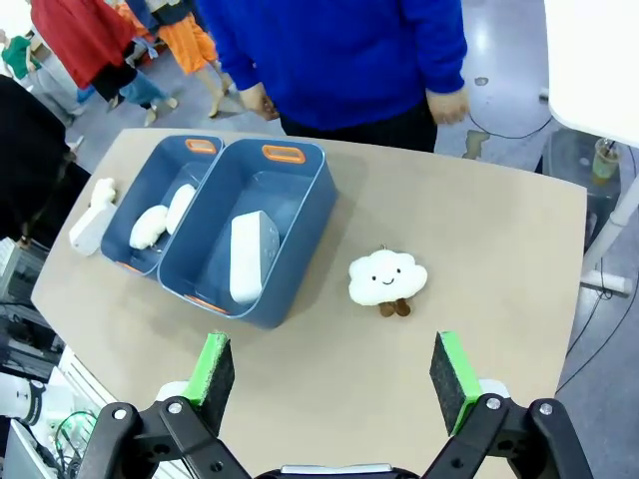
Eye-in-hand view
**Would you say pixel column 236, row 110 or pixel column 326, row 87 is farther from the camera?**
pixel column 236, row 110

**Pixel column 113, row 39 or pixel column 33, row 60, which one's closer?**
pixel column 113, row 39

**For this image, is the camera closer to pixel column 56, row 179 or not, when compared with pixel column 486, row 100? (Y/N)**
Y

